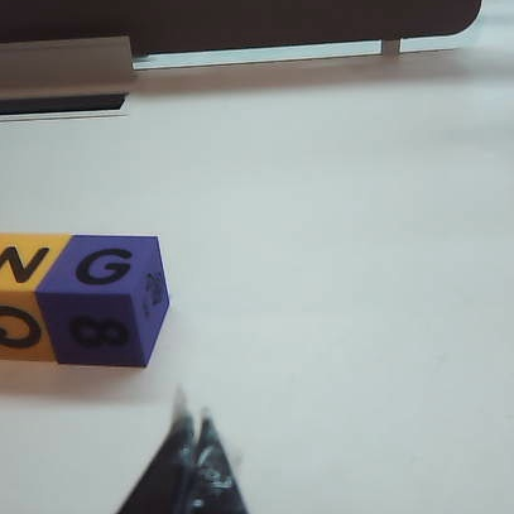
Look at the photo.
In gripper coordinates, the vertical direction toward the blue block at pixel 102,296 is down.
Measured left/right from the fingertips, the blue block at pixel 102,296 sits 7 centimeters to the left.
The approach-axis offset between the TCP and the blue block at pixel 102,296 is 16 centimeters.
